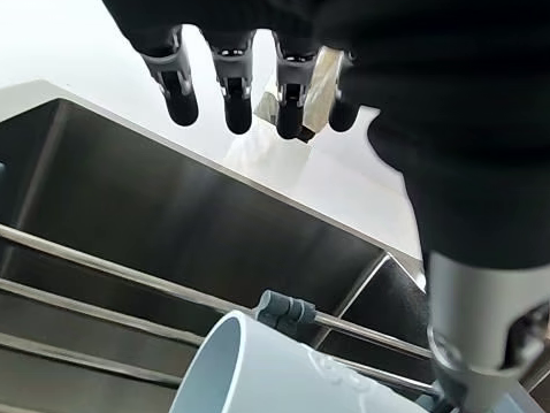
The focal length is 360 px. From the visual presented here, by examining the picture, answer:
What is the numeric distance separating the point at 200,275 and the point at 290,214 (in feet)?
0.362

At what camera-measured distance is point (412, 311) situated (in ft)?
1.196

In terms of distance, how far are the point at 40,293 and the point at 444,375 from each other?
0.178 m

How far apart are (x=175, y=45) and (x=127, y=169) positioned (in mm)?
213

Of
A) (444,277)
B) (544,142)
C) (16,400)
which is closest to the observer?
(544,142)

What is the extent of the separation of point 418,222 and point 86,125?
0.993 feet

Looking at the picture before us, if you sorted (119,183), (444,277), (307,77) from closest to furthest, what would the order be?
(444,277), (307,77), (119,183)

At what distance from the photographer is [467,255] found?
0.228 ft

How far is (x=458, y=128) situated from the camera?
0.053 m

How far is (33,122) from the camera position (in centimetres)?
24.7

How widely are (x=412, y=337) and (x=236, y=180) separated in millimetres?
232

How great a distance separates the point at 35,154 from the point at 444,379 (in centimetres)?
29.4

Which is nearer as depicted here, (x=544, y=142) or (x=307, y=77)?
(x=544, y=142)

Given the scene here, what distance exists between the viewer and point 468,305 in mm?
81

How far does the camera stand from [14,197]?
0.877 feet

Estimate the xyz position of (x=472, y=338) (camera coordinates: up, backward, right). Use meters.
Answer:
(-0.035, -0.092, 0.052)

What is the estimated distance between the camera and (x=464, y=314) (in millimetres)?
85

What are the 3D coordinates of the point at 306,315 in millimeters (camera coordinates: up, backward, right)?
(-65, -214, 19)

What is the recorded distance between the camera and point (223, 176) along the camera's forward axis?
348 mm

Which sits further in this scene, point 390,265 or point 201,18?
point 390,265

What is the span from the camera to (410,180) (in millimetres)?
65

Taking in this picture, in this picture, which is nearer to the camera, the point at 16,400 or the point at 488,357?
the point at 488,357

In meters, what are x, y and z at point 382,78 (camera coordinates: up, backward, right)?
(0.021, -0.057, 0.017)
